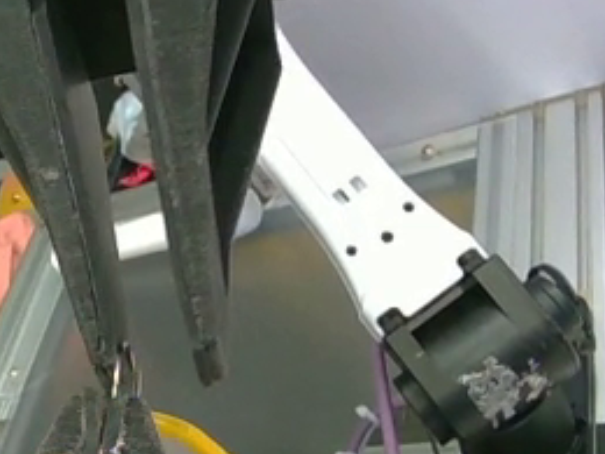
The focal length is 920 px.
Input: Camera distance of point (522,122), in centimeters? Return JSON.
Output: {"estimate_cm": 73.3}
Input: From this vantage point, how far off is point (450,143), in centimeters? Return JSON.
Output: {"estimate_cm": 75.6}
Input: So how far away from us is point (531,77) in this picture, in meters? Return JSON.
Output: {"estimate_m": 0.721}
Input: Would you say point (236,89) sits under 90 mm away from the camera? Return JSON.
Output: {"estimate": false}
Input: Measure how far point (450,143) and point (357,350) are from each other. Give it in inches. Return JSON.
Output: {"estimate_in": 7.8}
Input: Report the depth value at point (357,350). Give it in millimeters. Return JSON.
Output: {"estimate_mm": 655}
